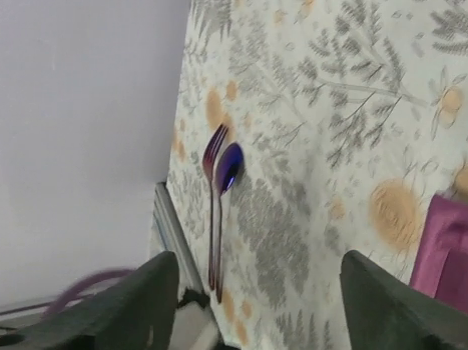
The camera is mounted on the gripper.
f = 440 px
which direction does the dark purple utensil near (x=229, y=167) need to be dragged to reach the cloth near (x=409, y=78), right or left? Right.
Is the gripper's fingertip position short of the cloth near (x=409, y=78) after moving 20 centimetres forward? No.
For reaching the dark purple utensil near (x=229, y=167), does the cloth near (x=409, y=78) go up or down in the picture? Down.
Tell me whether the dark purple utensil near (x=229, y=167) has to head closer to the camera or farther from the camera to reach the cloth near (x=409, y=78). Closer.
